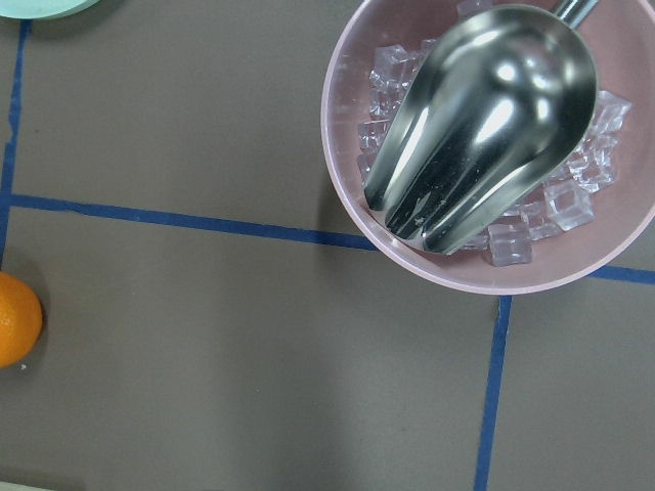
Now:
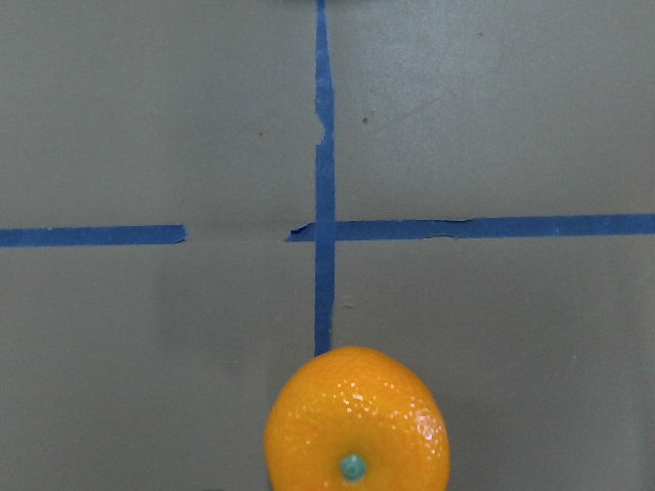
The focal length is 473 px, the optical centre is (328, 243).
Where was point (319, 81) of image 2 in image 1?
[13, 100]
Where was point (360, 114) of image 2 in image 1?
[35, 126]
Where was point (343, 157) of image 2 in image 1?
[21, 153]
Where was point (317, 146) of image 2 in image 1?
[6, 143]
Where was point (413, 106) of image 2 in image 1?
[67, 126]
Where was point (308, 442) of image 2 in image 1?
out of view
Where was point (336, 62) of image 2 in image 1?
[25, 89]
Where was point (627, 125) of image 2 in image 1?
[191, 158]
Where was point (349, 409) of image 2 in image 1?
out of view
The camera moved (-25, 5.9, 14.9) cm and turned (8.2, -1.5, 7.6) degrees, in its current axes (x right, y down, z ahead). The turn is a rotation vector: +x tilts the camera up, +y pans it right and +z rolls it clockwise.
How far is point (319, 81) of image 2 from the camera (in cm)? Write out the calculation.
Match in image 1: (13, 100)
Lens distortion: small
Without the rotation = (13, 100) rotated by (-8.2, 1.5, -7.6) degrees = (27, 213)
Parallax in x = 27 - 319 = -292 px
Pixels from centre = 27 - 328 = -301 px
Depth = (focal length * move right - pixels from centre * move ahead) / parallax = (473 * (-25) - (-301) * 14.9) / (-292) = (-11825 - (-4484.9)) / (-292) = -7340.1 / (-292) = 25.1 cm
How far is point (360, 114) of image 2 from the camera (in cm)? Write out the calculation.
Match in image 1: (35, 126)
Lens distortion: small
Without the rotation = (35, 126) rotated by (-8.2, 1.5, -7.6) degrees = (49, 234)
Parallax in x = 49 - 360 = -311 px
Pixels from centre = 49 - 328 = -279 px
Depth = (focal length * move right - pixels from centre * move ahead) / parallax = (473 * (-25) - (-279) * 14.9) / (-311) = (-11825 - (-4157.1)) / (-311) = -7667.9 / (-311) = 24.7 cm
